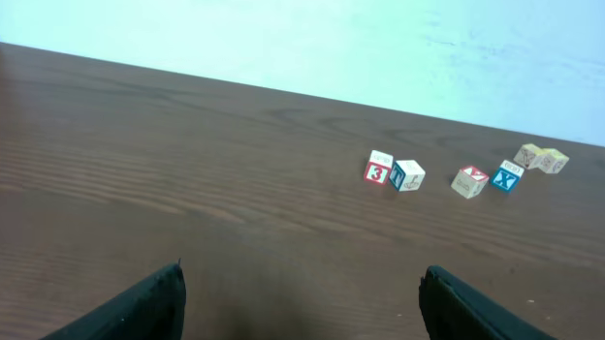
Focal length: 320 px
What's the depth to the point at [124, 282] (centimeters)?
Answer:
25.5 centimeters or so.
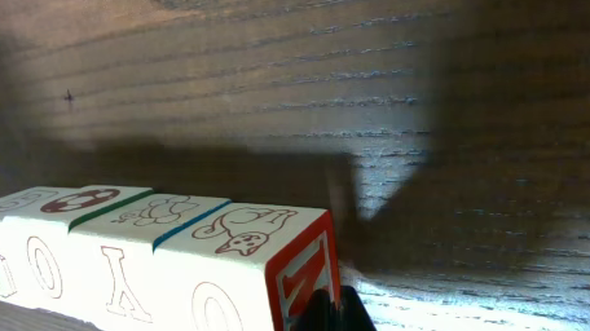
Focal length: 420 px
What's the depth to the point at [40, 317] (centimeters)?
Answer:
19.5 centimeters or so.
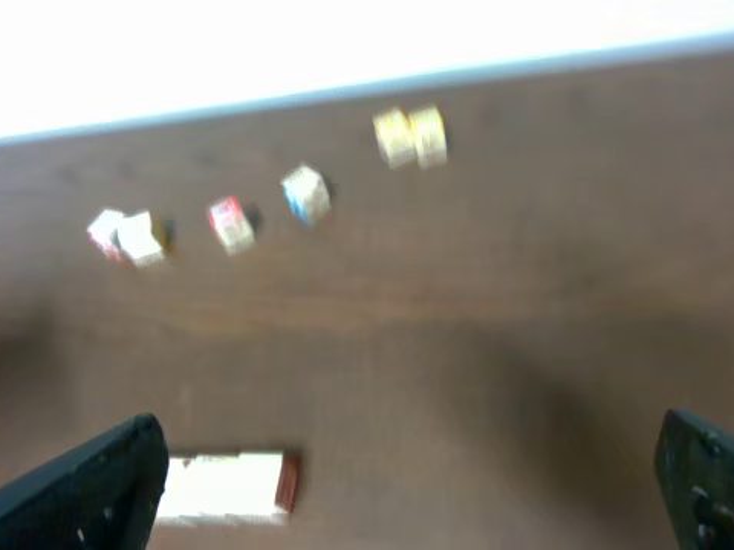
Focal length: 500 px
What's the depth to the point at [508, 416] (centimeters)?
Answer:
32.2 centimeters or so.
